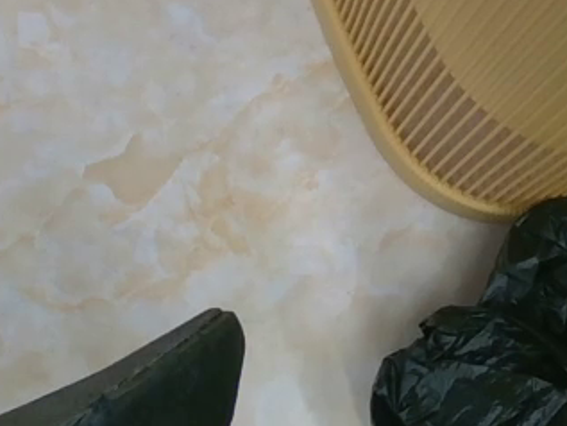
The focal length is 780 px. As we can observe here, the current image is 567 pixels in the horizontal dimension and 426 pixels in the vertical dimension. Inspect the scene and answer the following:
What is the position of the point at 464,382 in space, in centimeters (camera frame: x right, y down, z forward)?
(7.5, 7.1, 31.5)

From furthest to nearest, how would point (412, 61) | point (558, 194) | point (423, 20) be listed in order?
point (558, 194) > point (412, 61) > point (423, 20)

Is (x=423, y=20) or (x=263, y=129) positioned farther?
(x=263, y=129)

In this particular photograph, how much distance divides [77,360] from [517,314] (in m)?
0.193

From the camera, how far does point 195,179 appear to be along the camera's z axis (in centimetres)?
37.7

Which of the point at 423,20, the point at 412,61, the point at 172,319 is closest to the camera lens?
the point at 423,20

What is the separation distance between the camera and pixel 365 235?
1.234 ft

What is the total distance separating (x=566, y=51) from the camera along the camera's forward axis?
22.5 centimetres

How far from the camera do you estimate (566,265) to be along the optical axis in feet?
1.060

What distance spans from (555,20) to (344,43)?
15.9cm

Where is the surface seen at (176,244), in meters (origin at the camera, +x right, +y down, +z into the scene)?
(-0.046, 0.014, 0.372)

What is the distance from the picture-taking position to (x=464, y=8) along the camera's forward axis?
0.254 metres

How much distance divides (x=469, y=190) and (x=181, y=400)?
25.1cm

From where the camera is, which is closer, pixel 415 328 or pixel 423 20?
pixel 423 20

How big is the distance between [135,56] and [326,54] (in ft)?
0.292

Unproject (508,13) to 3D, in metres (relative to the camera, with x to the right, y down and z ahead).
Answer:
(0.070, -0.063, 0.234)

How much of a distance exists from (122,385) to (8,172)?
0.938 feet

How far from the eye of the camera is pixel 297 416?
361 millimetres

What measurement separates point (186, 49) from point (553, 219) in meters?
0.191

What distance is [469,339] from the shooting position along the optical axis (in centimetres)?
32.0

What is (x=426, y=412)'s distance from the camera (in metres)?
0.313

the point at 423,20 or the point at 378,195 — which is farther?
the point at 378,195

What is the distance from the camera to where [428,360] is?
0.315m
